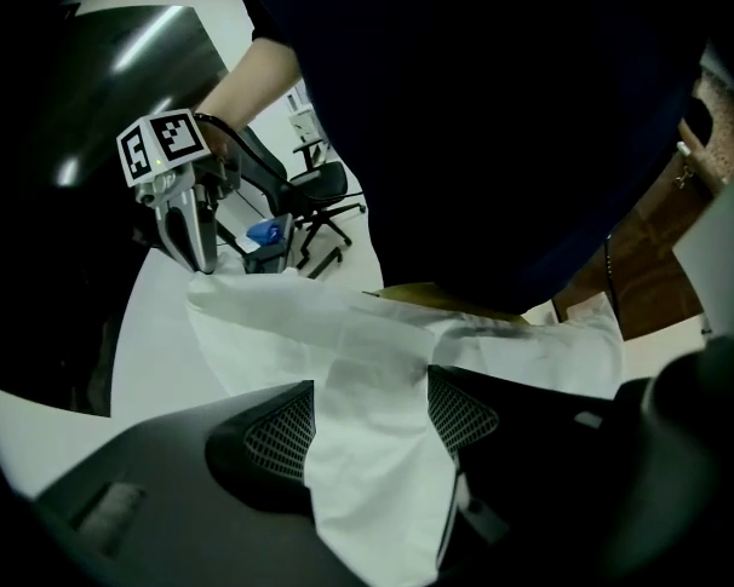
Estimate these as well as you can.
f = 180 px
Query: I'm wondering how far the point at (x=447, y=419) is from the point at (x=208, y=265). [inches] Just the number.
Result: 10.3
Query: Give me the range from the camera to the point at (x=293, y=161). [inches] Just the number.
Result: 66.5
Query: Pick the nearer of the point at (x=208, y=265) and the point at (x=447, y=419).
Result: point at (x=447, y=419)
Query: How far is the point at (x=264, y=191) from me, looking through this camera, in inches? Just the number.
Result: 36.5
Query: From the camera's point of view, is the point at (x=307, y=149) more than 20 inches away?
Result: Yes.
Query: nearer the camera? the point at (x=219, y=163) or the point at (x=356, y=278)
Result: point at (x=219, y=163)
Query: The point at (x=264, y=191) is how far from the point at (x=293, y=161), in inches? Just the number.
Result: 46.2
